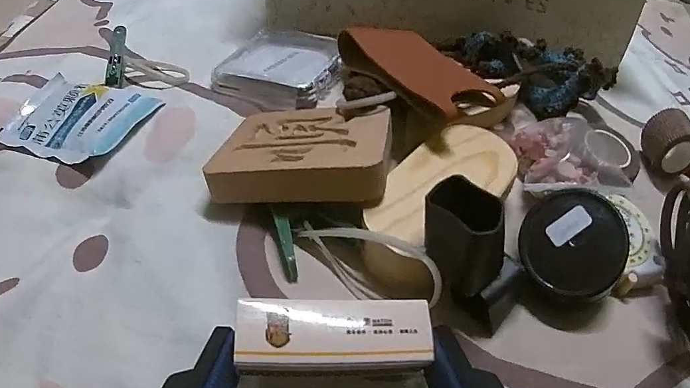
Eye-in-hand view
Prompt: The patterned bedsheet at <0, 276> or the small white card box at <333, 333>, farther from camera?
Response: The patterned bedsheet.

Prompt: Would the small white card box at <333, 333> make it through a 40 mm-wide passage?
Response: Yes.

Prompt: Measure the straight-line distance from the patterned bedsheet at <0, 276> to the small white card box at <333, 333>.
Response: ~14.6 cm.

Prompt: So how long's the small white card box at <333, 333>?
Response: ~5.4 cm.

